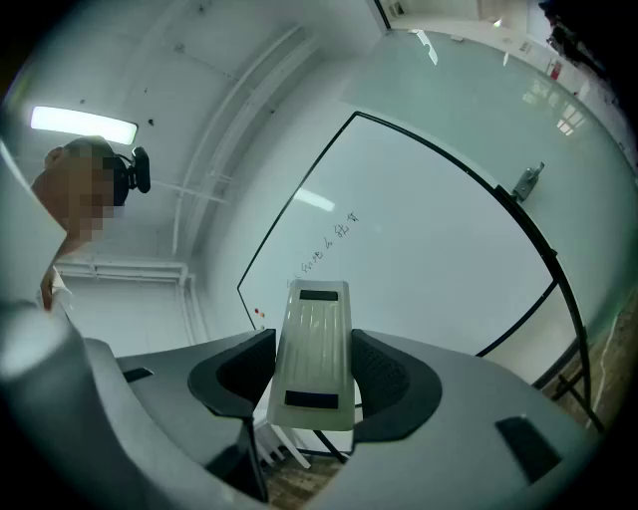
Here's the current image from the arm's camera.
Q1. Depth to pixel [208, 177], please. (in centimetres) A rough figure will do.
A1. 142 cm

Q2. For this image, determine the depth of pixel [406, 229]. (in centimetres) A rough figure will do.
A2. 39 cm

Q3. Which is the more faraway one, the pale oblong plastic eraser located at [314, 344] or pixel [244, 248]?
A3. pixel [244, 248]

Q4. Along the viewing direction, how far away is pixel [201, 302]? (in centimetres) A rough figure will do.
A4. 190 cm

